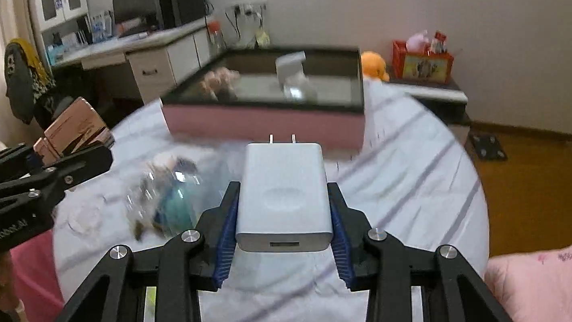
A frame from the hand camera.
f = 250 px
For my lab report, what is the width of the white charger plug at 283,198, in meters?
Approx. 0.04 meters
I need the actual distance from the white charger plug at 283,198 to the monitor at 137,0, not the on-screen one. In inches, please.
Approx. 71 inches
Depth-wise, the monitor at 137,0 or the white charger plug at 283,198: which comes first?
The white charger plug
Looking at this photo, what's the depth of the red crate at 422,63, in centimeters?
Approx. 110 centimeters
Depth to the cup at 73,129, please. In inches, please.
Approx. 5 inches
